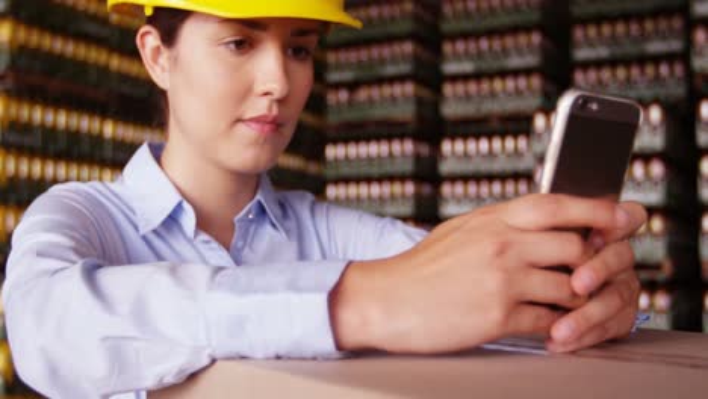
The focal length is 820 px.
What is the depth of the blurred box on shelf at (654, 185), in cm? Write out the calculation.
Edge pixels: (623, 186), (687, 186)
Actual size ~ 27.8 cm
Size in the image = 687 - 623 = 64 px
Depth = focal length * actual size / size in the image = 820 * 27.8 / 64 = 356.2 cm
